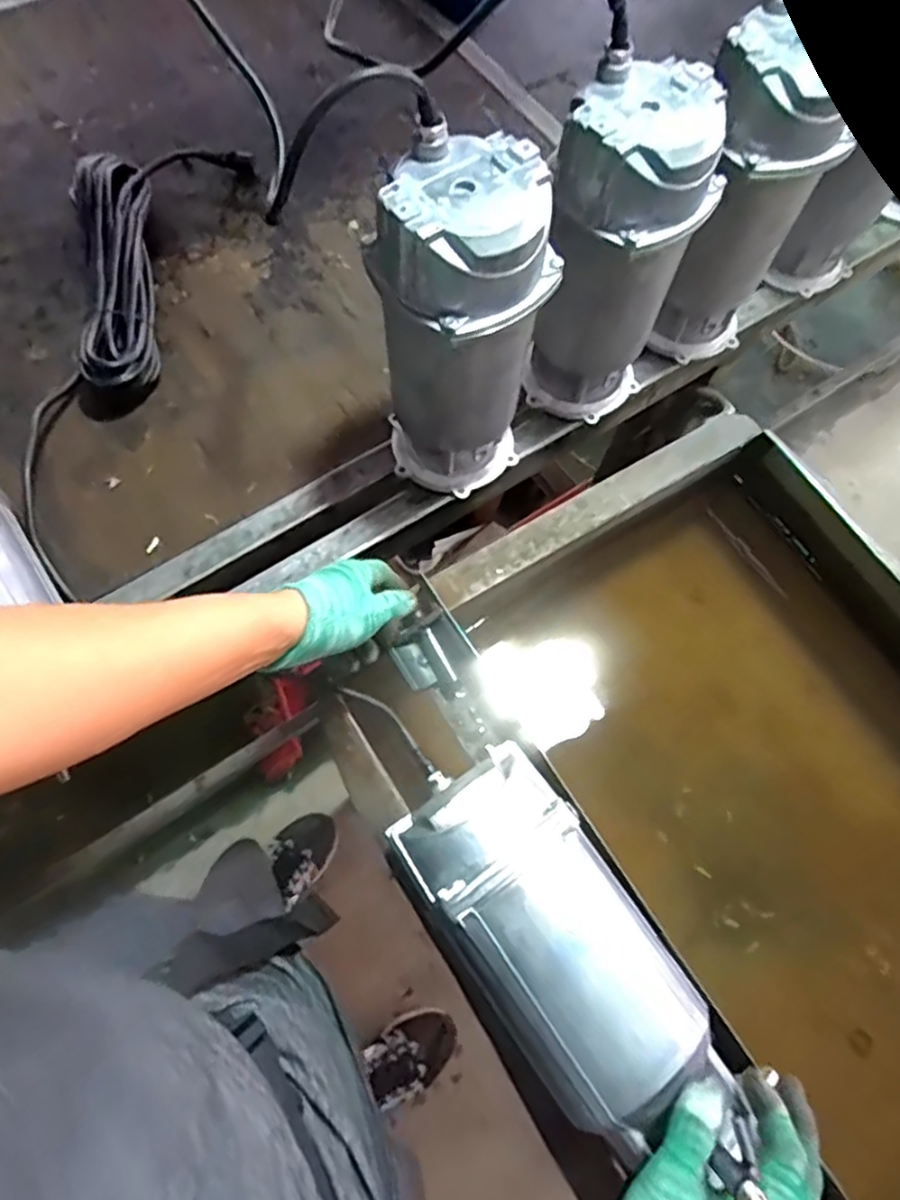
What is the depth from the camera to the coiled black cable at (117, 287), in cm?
77.2
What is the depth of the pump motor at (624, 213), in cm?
62.9
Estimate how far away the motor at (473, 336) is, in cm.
59.5
